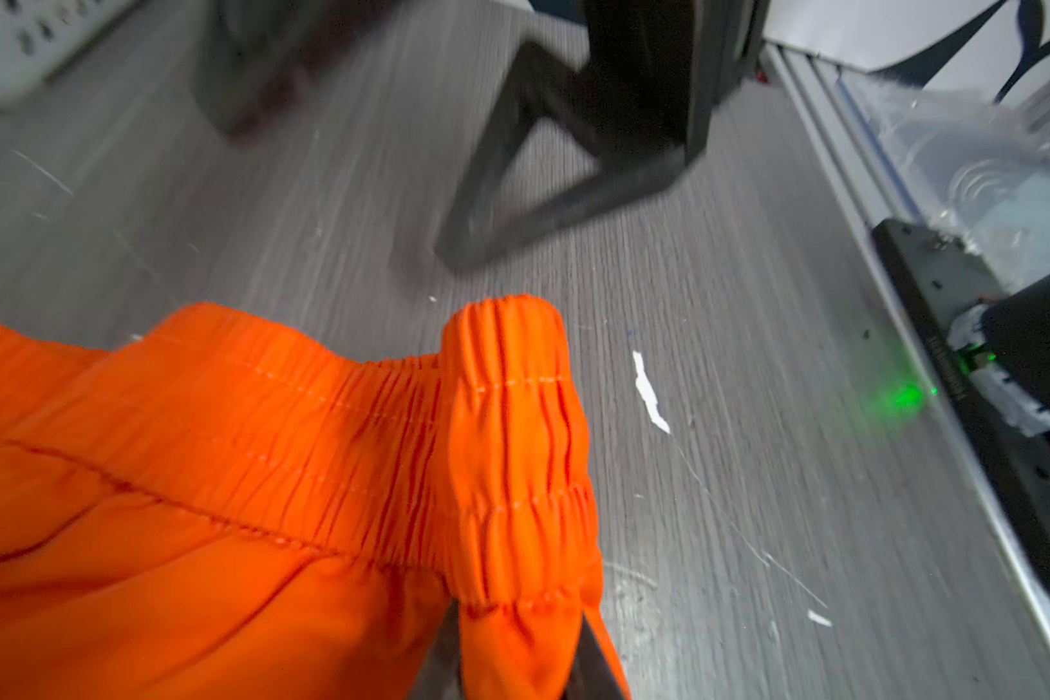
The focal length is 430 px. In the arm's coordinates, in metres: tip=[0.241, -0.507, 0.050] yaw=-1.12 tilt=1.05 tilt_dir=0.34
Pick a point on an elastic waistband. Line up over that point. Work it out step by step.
Elastic waistband: pixel (505, 429)
Where the gripper would land: (504, 620)
Offset right in the image: about -0.007 m
Offset up in the image: about 0.027 m
Image right, in the arm's axes = (cos(yaw), sin(yaw)) = (cos(-1.12), sin(-1.12)) = (0.436, -0.900)
Image up, in the arm's axes = (-sin(yaw), cos(yaw)) = (0.900, 0.436)
Move = offset right * image right + offset up * image up = -0.007 * (0.436, -0.900) + 0.027 * (0.900, 0.436) = (0.021, 0.018) m
New position = tip + move = (0.241, -0.507) + (0.021, 0.018) = (0.262, -0.489) m
Length of the move = sqrt(0.021^2 + 0.018^2) = 0.028 m
Lined up before the move (within 0.02 m)? 0.028 >= 0.02, so no
